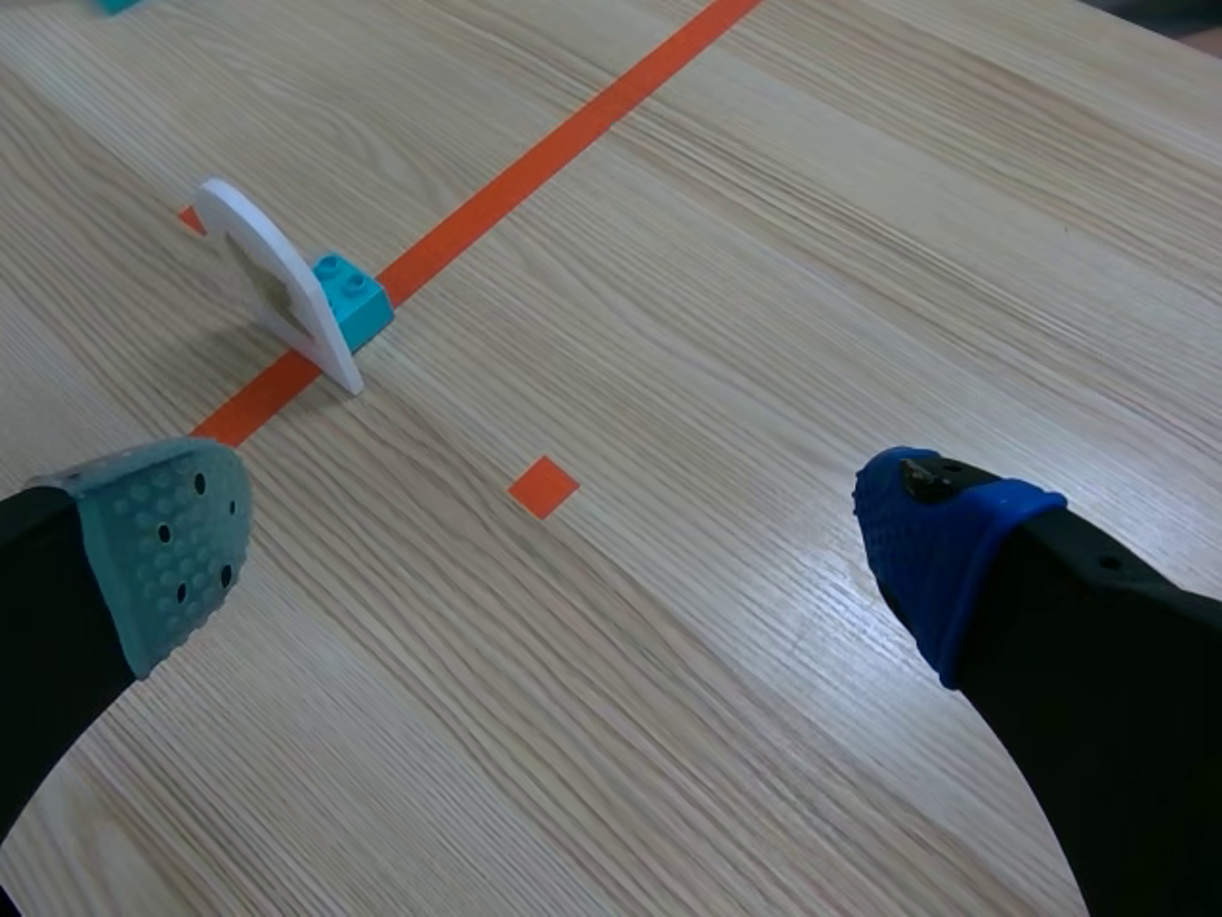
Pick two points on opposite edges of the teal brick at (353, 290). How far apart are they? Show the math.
Real size ≈ 3.6 cm
Edge pixels: (336, 254), (374, 335)
Apparent size = √((374 - 336)² + (335 - 254)²) = 89 px
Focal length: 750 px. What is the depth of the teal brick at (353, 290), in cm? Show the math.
Depth = focal length · real size / apparent size = 750 · 3.6 / 89 = 30.3 cm
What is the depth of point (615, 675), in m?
0.255
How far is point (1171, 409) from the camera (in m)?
0.291
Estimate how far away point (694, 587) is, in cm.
26.7
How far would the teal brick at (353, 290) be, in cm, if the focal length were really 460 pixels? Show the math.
Depth = focal length · real size / apparent size = 460 · 3.6 / 89 = 18.6 cm
